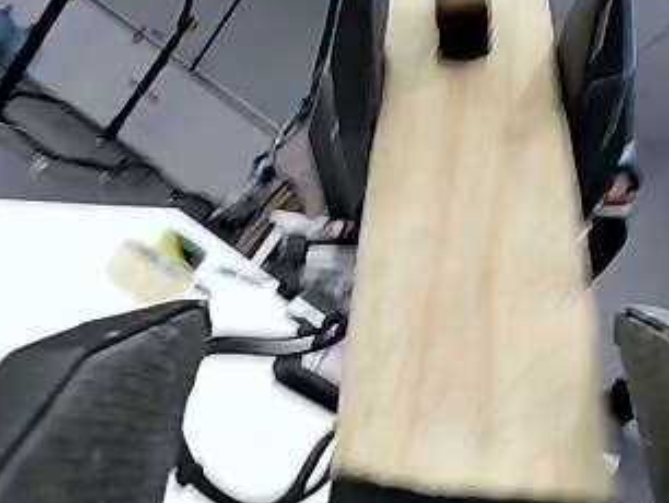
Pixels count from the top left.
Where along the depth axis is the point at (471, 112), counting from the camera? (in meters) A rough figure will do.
0.14 meters

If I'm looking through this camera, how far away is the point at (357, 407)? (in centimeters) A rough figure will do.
11 centimeters

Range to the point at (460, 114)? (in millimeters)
144 millimeters

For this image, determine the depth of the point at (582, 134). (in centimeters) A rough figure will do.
14 centimeters

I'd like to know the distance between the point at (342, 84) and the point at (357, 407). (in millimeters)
70 millimeters

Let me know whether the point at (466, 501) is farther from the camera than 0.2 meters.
no

